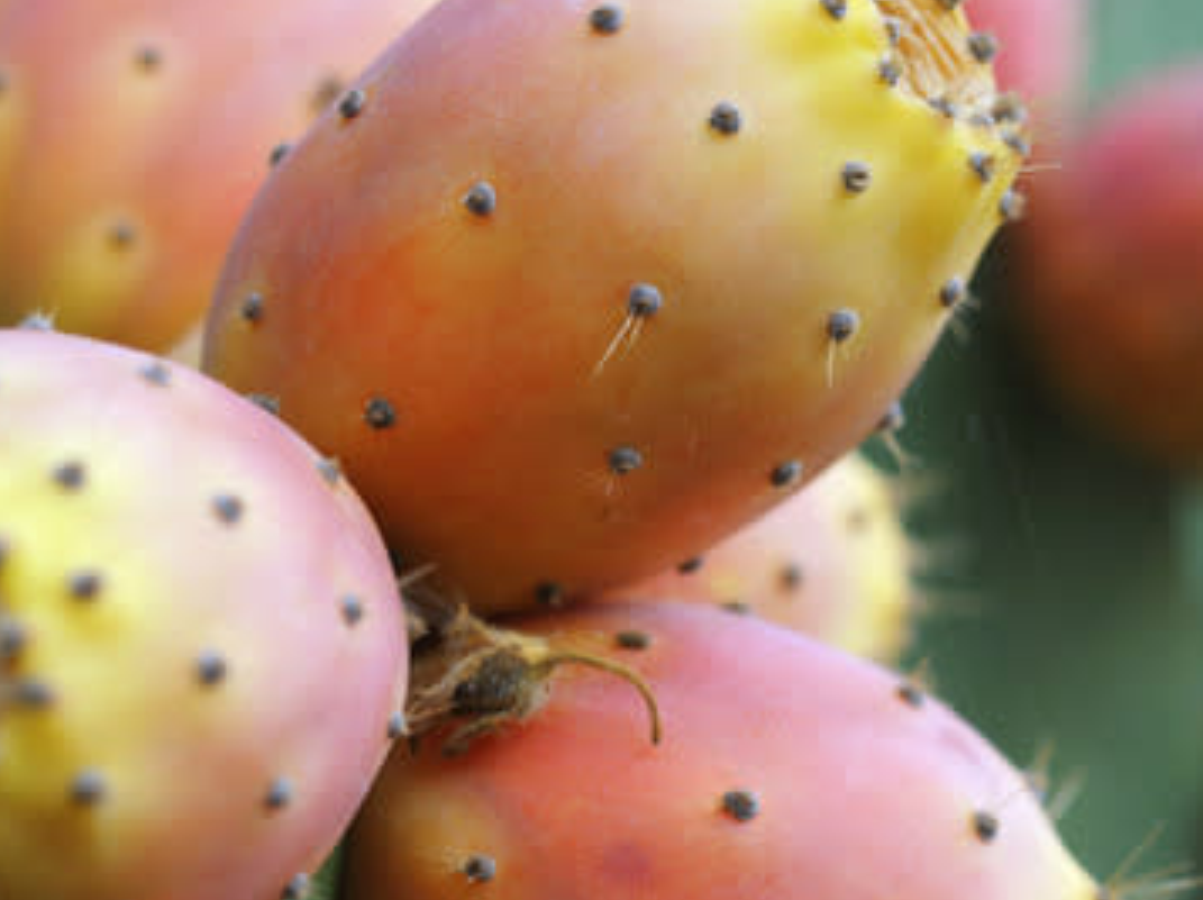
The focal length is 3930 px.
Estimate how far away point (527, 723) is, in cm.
35.0
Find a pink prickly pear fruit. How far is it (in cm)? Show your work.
Location: (625, 241)
Edges: (308, 436), (962, 18)
Span in the image = √((962 − 308)² + (436 − 18)²) = 776 px
True span ≈ 6.6 cm
Depth = focal length × true span / span in the image = 3930 × 6.6 / 776 = 33.4 cm
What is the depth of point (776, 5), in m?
0.33
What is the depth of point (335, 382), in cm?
34.1
